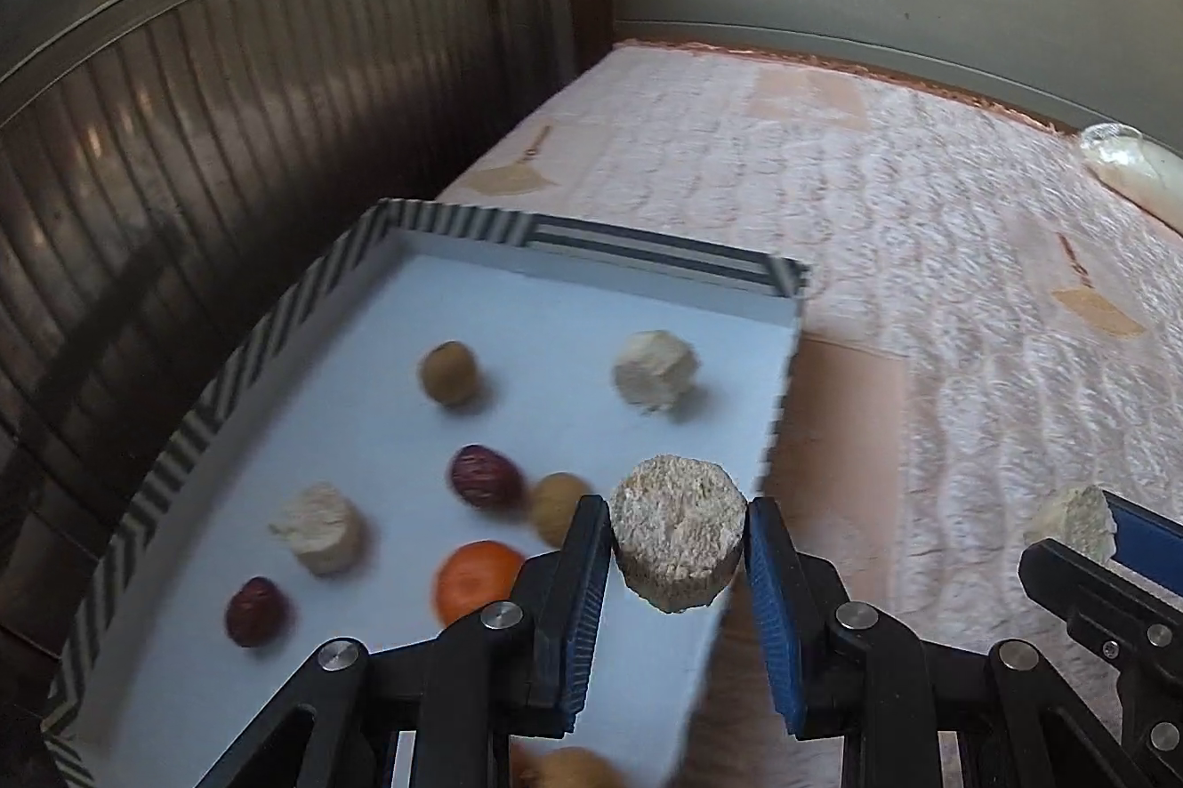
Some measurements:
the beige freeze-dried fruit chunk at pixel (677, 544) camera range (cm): 11
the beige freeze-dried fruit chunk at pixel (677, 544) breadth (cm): 3
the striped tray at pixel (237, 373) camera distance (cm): 18
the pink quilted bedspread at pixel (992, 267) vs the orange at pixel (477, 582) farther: pink quilted bedspread
